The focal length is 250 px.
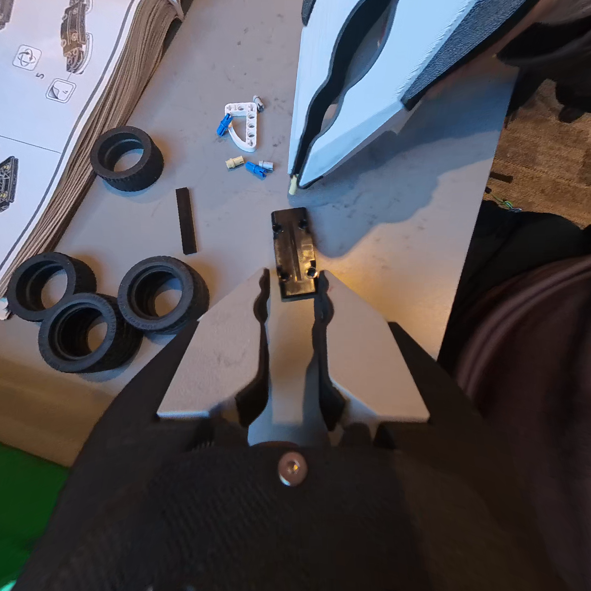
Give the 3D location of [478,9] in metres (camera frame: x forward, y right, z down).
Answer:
(0.085, 0.062, -0.098)

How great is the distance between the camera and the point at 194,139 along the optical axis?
0.182 metres

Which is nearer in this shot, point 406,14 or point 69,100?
point 406,14

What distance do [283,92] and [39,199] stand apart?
0.183 metres

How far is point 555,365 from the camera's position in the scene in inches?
5.21

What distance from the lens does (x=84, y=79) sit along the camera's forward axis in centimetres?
16.8

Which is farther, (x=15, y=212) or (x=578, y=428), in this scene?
(x=15, y=212)

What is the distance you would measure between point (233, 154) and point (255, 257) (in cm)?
8.1

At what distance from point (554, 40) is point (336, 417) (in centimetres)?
24.6

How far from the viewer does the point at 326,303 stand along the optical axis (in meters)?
0.107

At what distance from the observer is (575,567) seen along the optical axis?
4.04 inches

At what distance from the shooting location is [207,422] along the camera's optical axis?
2.47 inches

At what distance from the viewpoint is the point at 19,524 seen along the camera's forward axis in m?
0.093

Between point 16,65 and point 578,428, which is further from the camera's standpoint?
point 16,65

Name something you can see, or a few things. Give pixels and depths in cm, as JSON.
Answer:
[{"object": "white triangular beam", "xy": [250, 126], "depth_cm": 18.3}, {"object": "black flat strip", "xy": [186, 220], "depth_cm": 16.5}, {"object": "grey table", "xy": [383, 288], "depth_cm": 15.3}, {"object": "blue pin", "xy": [223, 124], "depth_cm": 17.4}, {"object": "open instruction book", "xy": [47, 96], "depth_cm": 16.7}]

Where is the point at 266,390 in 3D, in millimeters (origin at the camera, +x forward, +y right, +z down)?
(78, -9, 30)

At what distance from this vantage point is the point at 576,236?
8.80 inches

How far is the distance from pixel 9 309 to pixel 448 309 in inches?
10.61
